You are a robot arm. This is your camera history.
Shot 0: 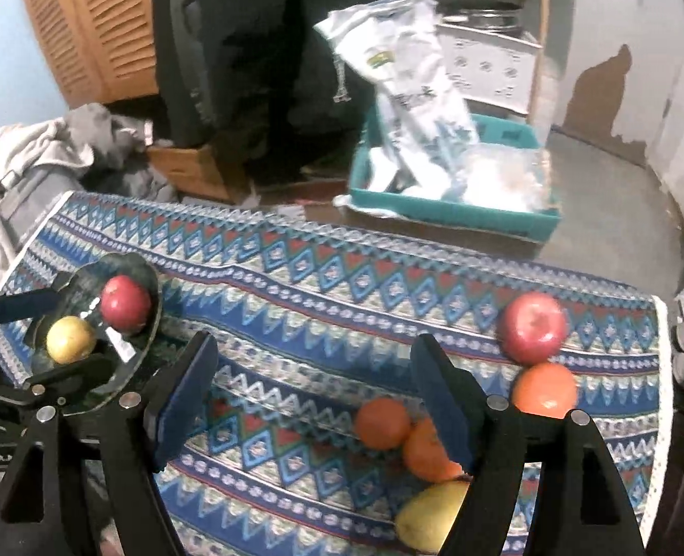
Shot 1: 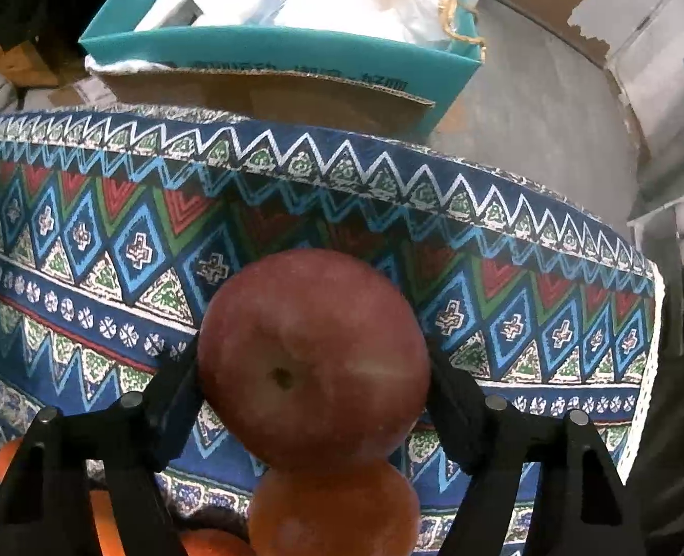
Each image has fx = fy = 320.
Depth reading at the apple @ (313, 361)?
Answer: 7.3cm.
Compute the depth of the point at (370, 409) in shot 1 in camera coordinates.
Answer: 7.5cm.
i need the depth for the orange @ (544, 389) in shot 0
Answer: 23.5cm.
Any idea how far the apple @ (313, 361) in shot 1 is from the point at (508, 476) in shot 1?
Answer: 5.5cm.
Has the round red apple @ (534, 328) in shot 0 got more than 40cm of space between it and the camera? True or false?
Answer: False.
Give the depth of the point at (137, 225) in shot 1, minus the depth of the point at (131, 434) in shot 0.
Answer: 6.2cm.
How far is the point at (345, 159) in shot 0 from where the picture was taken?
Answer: 84.3cm.
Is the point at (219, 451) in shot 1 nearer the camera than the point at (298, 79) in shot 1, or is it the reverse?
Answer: The point at (219, 451) in shot 1.
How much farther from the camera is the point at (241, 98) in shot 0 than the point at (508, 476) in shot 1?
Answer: 43.1cm.
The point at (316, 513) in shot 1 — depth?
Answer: 8.0cm.
